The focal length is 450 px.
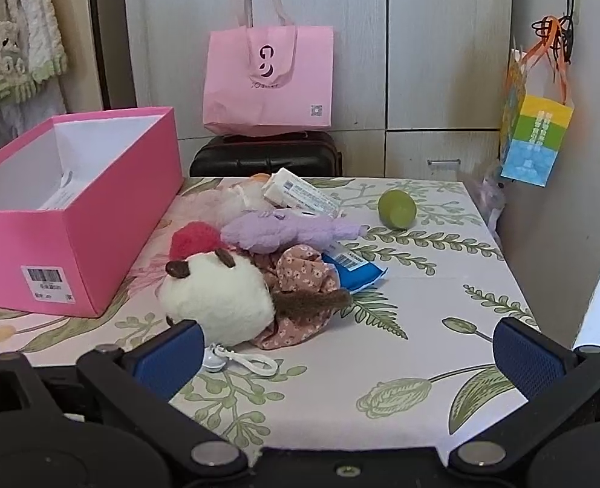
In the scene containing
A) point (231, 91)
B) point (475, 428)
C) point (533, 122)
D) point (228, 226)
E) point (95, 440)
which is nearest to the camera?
point (95, 440)

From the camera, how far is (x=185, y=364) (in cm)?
11.8

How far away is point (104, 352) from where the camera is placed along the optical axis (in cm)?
9.0

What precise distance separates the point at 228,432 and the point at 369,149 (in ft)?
3.501

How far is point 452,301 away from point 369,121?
90.9 cm

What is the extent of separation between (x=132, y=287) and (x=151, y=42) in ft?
3.032

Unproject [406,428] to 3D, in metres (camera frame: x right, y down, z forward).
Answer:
(0.066, 0.120, 0.270)

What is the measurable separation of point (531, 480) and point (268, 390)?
0.272 meters

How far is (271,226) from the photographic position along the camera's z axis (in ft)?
1.205

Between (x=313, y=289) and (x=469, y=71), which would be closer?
(x=313, y=289)

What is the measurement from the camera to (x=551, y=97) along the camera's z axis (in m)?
0.740

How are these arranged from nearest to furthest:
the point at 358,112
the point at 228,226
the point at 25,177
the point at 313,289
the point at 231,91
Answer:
the point at 313,289 < the point at 228,226 < the point at 25,177 < the point at 231,91 < the point at 358,112

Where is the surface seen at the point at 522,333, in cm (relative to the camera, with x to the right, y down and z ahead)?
(5.8, 2.4, 10.6)

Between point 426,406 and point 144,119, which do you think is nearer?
point 426,406

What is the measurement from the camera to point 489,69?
1096 mm

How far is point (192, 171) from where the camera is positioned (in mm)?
1058

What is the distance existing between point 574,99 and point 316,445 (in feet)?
2.680

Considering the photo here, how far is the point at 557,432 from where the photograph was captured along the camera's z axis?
0.192 ft

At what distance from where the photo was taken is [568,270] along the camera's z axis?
0.791 meters

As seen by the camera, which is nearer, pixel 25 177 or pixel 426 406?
pixel 426 406

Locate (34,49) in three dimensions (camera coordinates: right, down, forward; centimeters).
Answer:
(-77.7, -53.4, 103.9)

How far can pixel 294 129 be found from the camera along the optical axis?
3.449ft

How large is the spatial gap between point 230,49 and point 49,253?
0.847 meters
